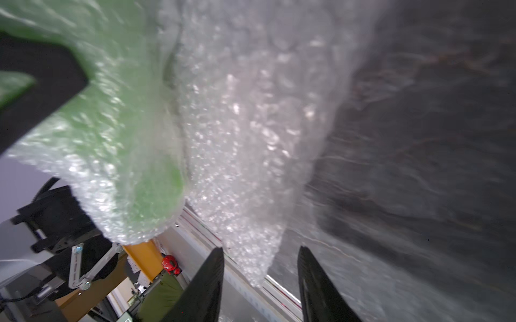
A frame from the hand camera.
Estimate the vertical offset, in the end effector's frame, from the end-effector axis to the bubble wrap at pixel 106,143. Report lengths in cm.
Up 5.1 cm.
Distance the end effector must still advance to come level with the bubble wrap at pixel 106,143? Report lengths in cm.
Approximately 2.6 cm.
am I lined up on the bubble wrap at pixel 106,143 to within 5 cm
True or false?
false
